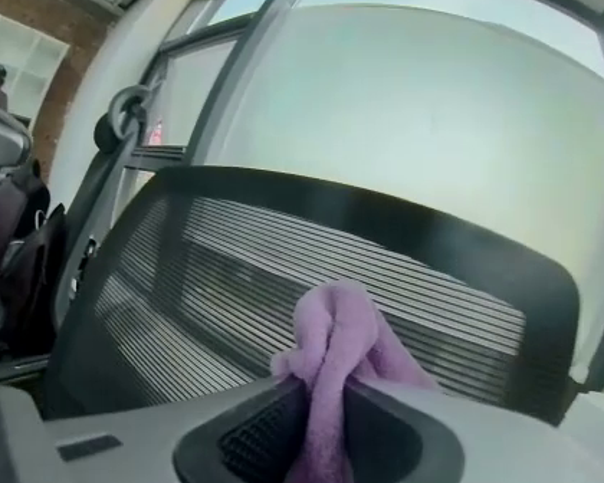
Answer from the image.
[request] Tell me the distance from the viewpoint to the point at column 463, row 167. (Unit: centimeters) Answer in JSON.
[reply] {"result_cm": 55.8}
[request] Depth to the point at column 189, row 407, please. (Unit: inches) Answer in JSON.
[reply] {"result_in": 2.3}
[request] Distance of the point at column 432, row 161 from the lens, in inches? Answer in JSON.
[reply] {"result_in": 23.6}
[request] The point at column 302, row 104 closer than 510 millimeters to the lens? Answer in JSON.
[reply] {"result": false}
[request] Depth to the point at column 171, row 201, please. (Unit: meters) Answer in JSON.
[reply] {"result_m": 0.281}
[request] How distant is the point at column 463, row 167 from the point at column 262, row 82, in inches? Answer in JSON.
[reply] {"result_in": 34.6}
